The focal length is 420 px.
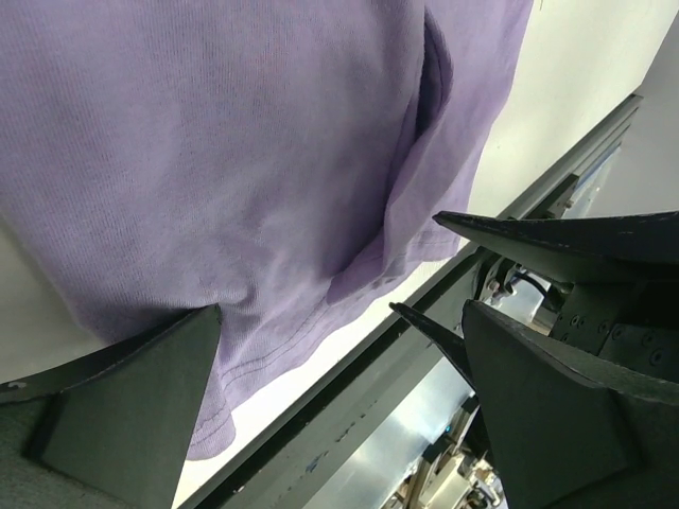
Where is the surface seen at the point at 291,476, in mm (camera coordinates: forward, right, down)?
(291, -35, 152)

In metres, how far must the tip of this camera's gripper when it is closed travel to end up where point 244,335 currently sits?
0.036

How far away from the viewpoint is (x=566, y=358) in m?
0.090

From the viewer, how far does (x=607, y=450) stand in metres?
0.067

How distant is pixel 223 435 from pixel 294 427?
9.4 centimetres

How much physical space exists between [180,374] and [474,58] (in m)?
0.167

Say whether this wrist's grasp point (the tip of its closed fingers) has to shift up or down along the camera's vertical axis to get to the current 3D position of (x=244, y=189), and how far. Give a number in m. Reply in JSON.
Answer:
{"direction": "up", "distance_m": 0.038}

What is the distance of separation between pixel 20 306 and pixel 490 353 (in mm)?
122

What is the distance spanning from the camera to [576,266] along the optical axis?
16.9cm

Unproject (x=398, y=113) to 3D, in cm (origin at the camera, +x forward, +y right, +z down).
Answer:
(15.6, 2.1, -5.5)

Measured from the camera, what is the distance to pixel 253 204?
127 mm

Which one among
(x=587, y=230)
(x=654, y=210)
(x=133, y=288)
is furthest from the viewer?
(x=654, y=210)

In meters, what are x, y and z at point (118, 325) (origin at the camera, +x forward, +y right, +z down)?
(0.112, -0.060, 0.017)

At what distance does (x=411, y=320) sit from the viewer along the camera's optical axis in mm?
203

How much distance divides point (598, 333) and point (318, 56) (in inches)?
6.15

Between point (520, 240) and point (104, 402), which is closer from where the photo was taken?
point (104, 402)

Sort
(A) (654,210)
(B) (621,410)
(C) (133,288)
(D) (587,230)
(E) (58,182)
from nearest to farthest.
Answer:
1. (B) (621,410)
2. (E) (58,182)
3. (C) (133,288)
4. (D) (587,230)
5. (A) (654,210)

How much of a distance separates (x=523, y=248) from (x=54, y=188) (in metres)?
0.169

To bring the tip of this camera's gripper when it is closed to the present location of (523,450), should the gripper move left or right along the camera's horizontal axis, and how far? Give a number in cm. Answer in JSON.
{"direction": "right", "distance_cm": 4.5}

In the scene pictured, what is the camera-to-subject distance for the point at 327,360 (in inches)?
9.43

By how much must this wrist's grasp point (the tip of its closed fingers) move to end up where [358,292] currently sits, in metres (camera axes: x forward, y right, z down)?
(0.059, 0.010, -0.002)

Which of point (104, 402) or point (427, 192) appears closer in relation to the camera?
point (104, 402)

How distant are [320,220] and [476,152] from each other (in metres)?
0.117

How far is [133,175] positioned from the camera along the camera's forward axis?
95 millimetres

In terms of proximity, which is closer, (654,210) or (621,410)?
(621,410)

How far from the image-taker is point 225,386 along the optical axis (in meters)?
0.169

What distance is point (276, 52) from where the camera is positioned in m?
0.106
